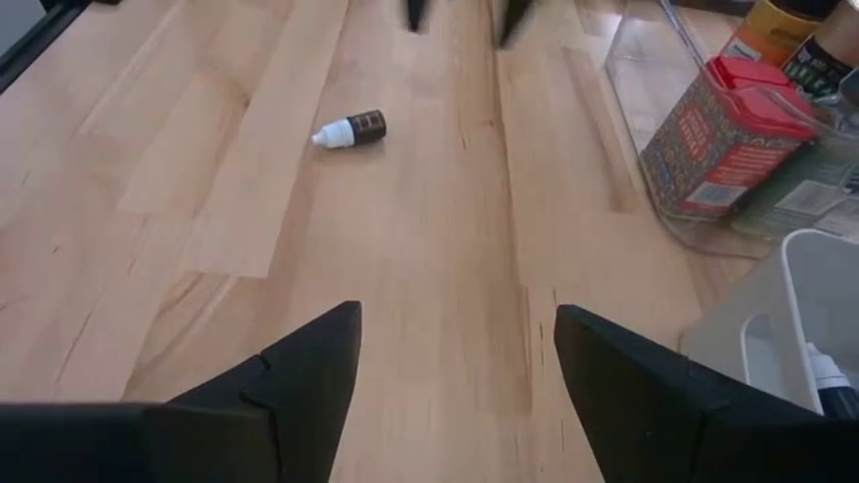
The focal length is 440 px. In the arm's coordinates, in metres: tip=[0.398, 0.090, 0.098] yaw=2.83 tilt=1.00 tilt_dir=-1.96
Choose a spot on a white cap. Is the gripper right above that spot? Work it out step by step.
White cap: pixel (830, 377)
Where the gripper would land: (419, 429)
Error right in the picture ≈ 0.212 m
Error up in the picture ≈ 0.029 m
Picture right, in the arm's axes = (cos(yaw), sin(yaw)) = (cos(2.83), sin(2.83)) = (-0.952, 0.307)
Picture up, in the arm's axes = (-sin(yaw), cos(yaw)) = (-0.307, -0.952)
Move = error right × picture right + error up × picture up = 0.212 × (-0.952, 0.307) + 0.029 × (-0.307, -0.952) = (-0.211, 0.037) m
New position = tip + move = (0.398, 0.090) + (-0.211, 0.037) = (0.187, 0.127) m
Length of the move = √((-0.211)² + 0.037²) = 0.214 m
Lined up (within 0.02 m)? 0.214 ≥ 0.02, so no
